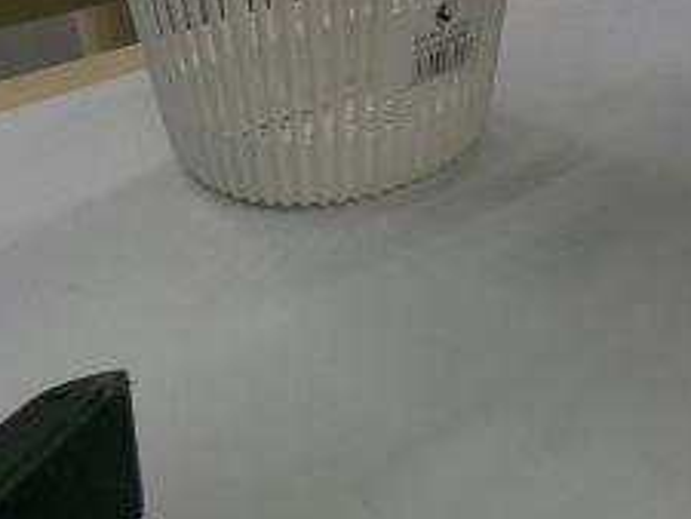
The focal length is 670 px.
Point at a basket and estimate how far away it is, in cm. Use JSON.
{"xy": [317, 84], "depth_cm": 23.5}
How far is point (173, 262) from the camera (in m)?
0.254
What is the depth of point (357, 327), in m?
0.228
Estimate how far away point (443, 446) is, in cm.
19.2
